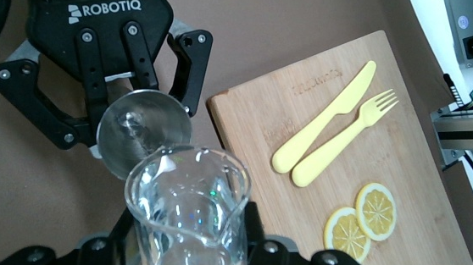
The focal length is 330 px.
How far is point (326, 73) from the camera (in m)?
0.350
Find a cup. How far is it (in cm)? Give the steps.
Pixel: (186, 193)
Opposite edges: (136, 223), (243, 223)
Apparent size = 243 - 136 = 107 px
Actual size: about 4.5 cm
Distance from the camera = focal length * actual size / apparent size = 330 * 4.5 / 107 = 13.9 cm
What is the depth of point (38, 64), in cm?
15.9
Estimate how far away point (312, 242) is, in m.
0.316
